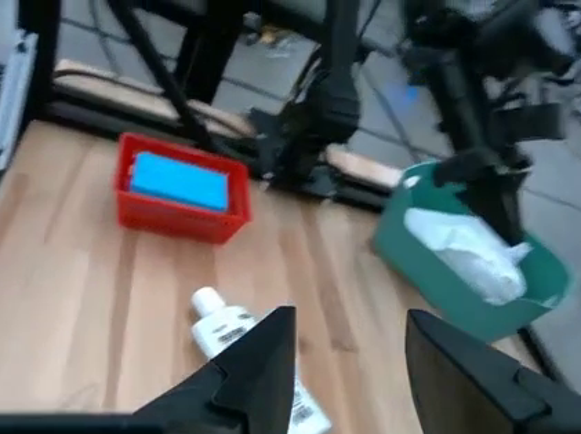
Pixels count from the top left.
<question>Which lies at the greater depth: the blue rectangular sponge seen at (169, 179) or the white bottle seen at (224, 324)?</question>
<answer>the blue rectangular sponge</answer>
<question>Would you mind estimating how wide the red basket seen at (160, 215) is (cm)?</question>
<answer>roughly 15.1 cm</answer>
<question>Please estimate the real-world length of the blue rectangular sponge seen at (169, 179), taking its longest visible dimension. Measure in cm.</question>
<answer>roughly 10.6 cm</answer>
